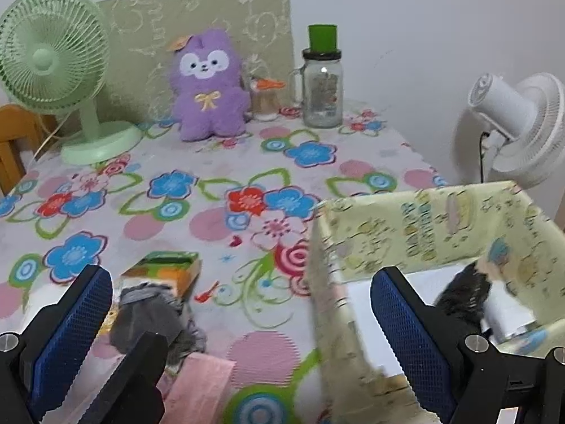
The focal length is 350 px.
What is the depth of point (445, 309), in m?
0.23
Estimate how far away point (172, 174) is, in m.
0.53
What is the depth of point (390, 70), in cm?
71.9
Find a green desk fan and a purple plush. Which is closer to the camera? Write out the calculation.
Green desk fan: pixel (50, 43), depth ≈ 44.8 cm
Purple plush: pixel (210, 104), depth ≈ 60.7 cm
Depths: 44.8 < 60.7
Closer: green desk fan
